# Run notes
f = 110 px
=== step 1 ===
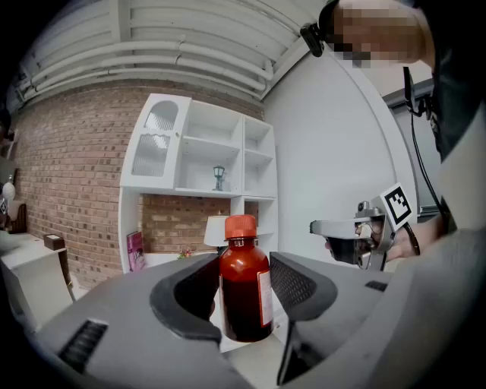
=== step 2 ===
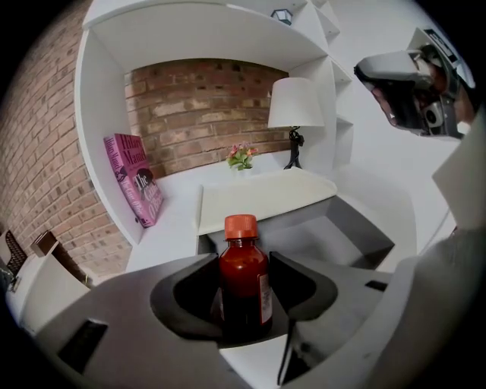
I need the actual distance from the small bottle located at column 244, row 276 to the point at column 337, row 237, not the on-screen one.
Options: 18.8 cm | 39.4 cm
18.8 cm
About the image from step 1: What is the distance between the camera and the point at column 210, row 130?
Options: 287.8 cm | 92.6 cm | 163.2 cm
92.6 cm
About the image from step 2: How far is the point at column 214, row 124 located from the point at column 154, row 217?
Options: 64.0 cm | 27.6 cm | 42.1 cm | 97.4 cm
42.1 cm
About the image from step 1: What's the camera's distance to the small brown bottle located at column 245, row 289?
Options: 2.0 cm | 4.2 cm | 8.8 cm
8.8 cm
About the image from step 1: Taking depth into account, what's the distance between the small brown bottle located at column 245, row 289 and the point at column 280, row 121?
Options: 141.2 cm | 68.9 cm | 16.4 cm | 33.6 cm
141.2 cm
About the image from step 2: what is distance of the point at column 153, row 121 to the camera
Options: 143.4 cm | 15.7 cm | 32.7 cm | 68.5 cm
32.7 cm
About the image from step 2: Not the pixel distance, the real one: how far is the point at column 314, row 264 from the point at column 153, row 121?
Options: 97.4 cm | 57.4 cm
57.4 cm
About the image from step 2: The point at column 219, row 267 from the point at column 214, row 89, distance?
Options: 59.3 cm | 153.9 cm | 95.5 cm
59.3 cm
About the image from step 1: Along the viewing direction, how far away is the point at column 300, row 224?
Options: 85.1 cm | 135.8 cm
85.1 cm
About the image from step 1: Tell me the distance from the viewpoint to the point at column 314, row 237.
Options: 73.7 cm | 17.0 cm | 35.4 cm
73.7 cm
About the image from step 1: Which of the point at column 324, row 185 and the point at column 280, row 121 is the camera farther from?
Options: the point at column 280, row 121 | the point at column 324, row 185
the point at column 280, row 121
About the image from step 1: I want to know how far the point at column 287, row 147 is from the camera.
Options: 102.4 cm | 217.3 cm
102.4 cm
